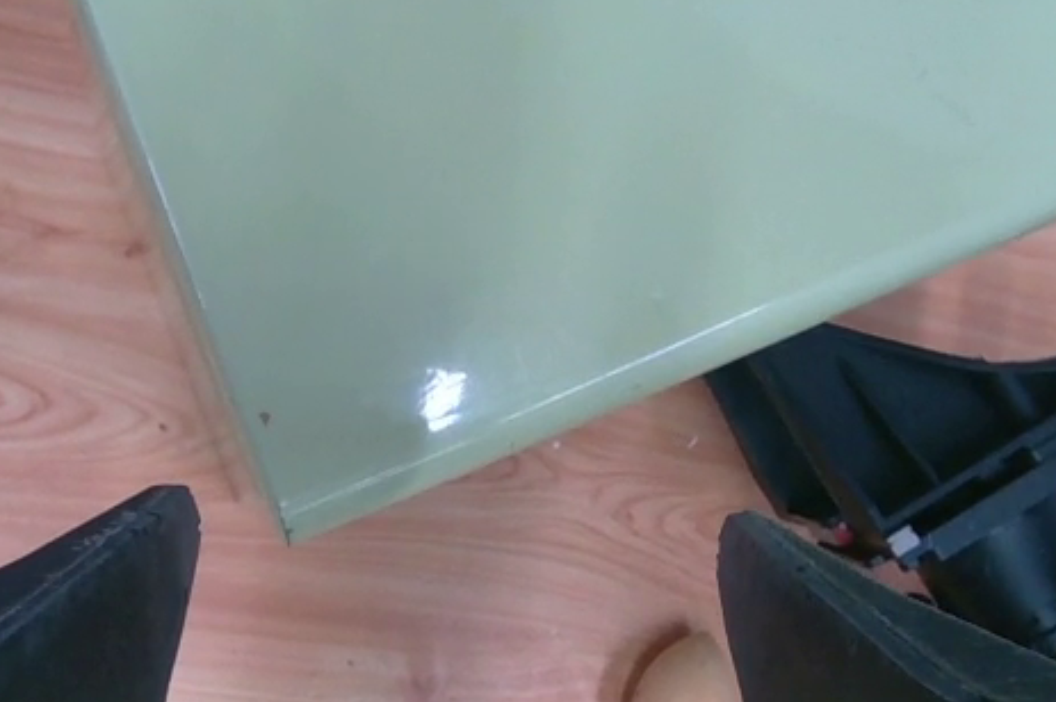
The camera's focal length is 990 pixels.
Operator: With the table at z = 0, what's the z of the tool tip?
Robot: 24.8 centimeters
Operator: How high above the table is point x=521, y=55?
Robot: 19.3 centimeters
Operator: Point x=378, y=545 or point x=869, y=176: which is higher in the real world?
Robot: Point x=869, y=176
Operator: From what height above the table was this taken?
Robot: 39.3 centimeters
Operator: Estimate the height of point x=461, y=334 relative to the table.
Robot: 18.4 centimeters
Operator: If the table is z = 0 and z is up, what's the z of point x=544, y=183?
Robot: 18.8 centimeters
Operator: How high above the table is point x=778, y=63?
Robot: 19.0 centimeters
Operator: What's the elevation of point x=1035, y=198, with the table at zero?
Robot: 18.0 centimeters
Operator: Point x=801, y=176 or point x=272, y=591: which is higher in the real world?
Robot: Point x=801, y=176
